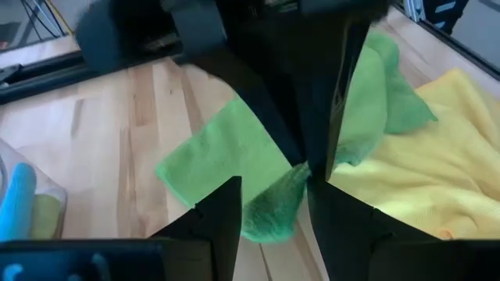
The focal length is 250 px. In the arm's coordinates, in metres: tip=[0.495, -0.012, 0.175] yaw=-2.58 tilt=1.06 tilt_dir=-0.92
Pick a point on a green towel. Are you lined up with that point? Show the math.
Green towel: pixel (231, 149)
Spot straight below the gripper: (275, 186)
Offset right in the picture: about -0.057 m
Offset up in the picture: about 0.135 m
Picture right, in the arm's axes = (cos(yaw), sin(yaw)) = (cos(-2.58), sin(-2.58)) = (-0.846, -0.533)
Picture up, in the arm's axes = (-sin(yaw), cos(yaw)) = (0.533, -0.846)
Move = offset right * picture right + offset up * picture up = -0.057 * (-0.846, -0.533) + 0.135 * (0.533, -0.846) = (0.120, -0.084) m
New position = tip + move = (0.495, -0.012) + (0.120, -0.084) = (0.615, -0.096) m
Length of the move = sqrt(0.120^2 + (-0.084)^2) = 0.146 m
Lined up (within 0.02 m)? 0.146 >= 0.02, so no
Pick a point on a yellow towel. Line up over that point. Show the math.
Yellow towel: pixel (427, 176)
Spot straight below the gripper: (275, 186)
Offset right in the picture: about 0.149 m
Offset up in the picture: about 0.085 m
Picture right, in the arm's axes = (cos(yaw), sin(yaw)) = (cos(-2.58), sin(-2.58)) = (-0.846, -0.533)
Picture up, in the arm's axes = (-sin(yaw), cos(yaw)) = (0.533, -0.846)
Move = offset right * picture right + offset up * picture up = 0.149 * (-0.846, -0.533) + 0.085 * (0.533, -0.846) = (-0.081, -0.151) m
New position = tip + move = (0.495, -0.012) + (-0.081, -0.151) = (0.414, -0.163) m
Length of the move = sqrt((-0.081)^2 + (-0.151)^2) = 0.171 m
Lined up before the move (within 0.02 m)? 0.171 >= 0.02, so no
